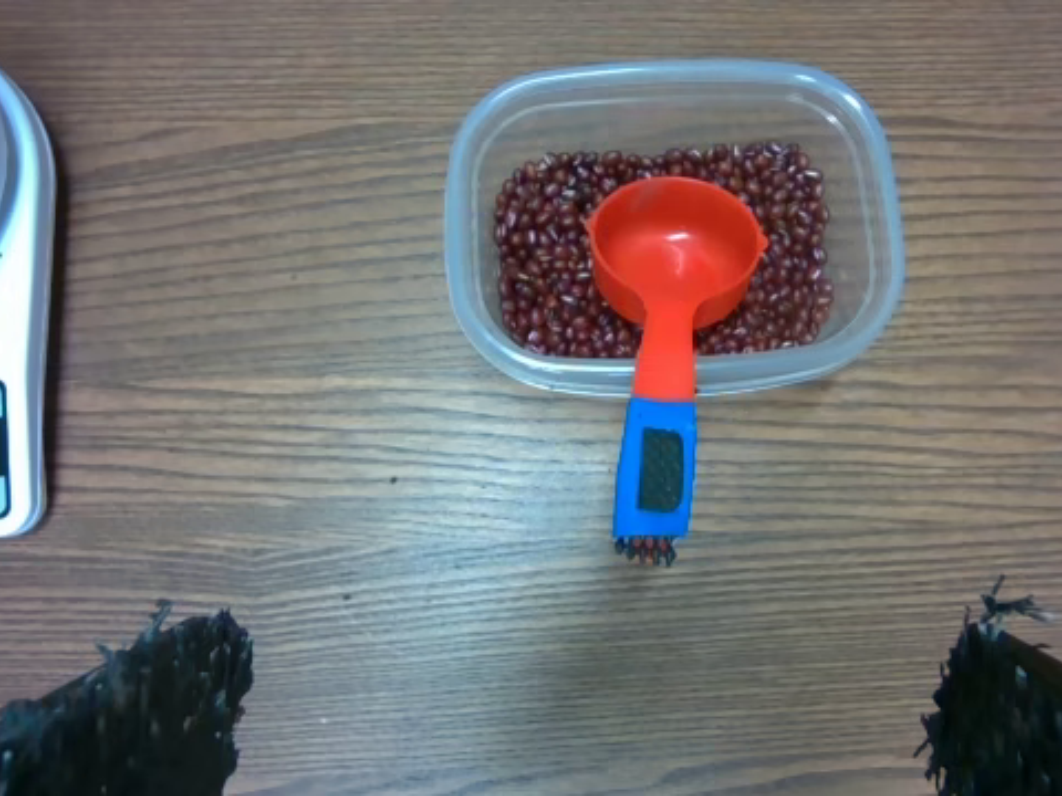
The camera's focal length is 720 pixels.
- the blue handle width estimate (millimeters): 23
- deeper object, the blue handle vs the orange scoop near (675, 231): orange scoop
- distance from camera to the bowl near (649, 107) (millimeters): 269
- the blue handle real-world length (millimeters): 43
